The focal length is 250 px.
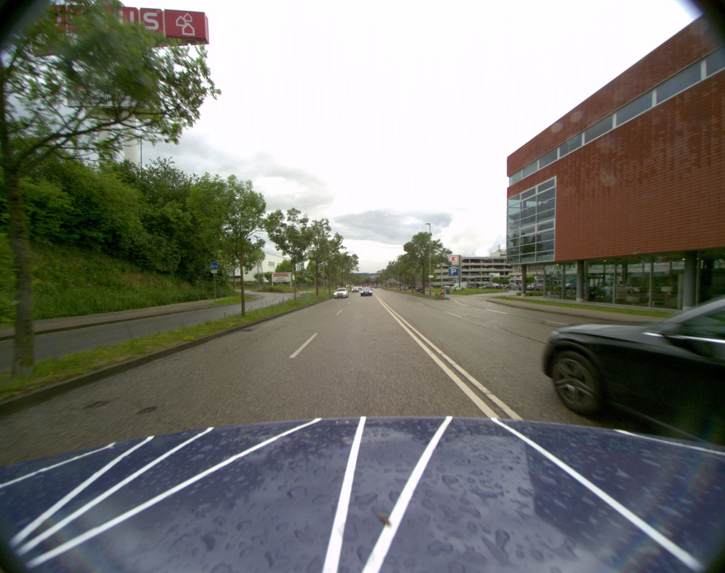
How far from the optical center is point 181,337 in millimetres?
8099

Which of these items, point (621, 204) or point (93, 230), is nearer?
point (93, 230)

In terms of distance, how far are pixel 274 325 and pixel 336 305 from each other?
11.1 metres

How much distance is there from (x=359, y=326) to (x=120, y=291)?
1507cm

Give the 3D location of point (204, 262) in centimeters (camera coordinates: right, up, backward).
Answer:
(-1401, 232, -2232)

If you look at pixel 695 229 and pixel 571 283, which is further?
pixel 571 283

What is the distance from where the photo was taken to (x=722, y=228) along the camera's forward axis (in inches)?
560

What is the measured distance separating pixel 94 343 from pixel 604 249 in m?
30.8

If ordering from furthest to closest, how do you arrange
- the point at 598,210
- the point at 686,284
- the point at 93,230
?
the point at 598,210 → the point at 686,284 → the point at 93,230

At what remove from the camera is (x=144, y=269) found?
1821 cm

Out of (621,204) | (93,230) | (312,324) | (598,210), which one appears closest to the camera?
(312,324)

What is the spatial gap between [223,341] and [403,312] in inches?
417

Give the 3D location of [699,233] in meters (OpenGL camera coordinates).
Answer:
(19.95, 3.34, -15.14)

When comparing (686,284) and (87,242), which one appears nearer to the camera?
(87,242)

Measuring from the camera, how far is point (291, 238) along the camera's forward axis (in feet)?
65.0

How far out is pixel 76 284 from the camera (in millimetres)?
13328

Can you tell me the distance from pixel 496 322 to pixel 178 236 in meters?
24.8

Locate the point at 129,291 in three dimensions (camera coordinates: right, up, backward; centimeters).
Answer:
(-1483, -13, -1615)

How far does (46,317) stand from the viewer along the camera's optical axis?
1042cm

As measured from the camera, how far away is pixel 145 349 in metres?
6.59

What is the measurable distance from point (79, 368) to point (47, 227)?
1353 cm

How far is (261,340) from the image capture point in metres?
8.48

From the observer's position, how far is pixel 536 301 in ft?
85.8
